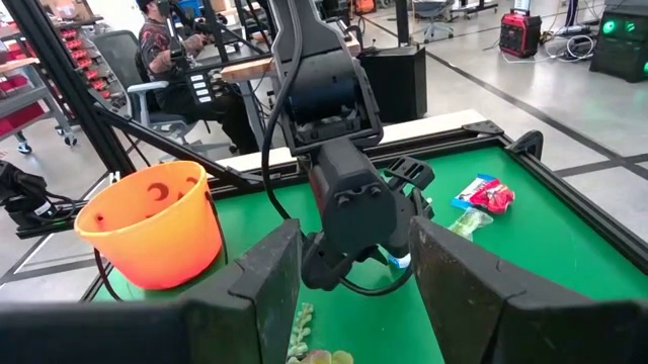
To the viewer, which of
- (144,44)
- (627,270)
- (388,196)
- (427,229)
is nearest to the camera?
(427,229)

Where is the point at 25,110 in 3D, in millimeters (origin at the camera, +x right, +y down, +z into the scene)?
(-3177, -735, 3493)

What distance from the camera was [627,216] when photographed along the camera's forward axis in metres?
1.462

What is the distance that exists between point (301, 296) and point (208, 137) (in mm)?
2827

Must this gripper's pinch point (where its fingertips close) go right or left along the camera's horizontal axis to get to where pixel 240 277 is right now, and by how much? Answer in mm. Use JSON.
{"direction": "left", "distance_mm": 27}

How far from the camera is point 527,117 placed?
7.928 feet

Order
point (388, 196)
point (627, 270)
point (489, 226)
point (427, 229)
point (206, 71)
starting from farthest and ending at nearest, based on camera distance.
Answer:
point (206, 71)
point (489, 226)
point (627, 270)
point (388, 196)
point (427, 229)

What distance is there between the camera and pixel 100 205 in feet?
1.614

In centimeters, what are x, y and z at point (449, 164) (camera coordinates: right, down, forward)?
(23.4, -2.8, 60.9)

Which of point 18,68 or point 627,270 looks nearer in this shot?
point 627,270

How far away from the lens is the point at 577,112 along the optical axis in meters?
2.330

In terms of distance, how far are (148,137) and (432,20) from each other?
5364mm

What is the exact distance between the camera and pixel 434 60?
13.383ft

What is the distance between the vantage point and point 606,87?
8.415ft

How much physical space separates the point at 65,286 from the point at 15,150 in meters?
3.093

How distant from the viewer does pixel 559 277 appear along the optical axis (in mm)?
374

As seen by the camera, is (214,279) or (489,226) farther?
(489,226)

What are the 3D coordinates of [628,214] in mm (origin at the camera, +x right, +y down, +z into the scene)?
(1378, 160, 1472)

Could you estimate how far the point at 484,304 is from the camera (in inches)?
2.51

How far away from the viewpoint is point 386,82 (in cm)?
252.1

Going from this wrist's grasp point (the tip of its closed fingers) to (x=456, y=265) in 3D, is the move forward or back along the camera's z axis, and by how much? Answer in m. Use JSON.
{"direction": "back", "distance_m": 0.035}

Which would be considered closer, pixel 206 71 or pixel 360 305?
pixel 360 305

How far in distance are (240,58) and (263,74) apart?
0.196 m

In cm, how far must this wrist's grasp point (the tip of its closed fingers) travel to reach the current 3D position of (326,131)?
17.7

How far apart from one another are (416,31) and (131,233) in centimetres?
532.4

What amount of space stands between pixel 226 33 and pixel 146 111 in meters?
0.727

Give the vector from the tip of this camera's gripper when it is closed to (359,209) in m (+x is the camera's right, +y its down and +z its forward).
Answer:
(0.017, 0.004, 0.133)
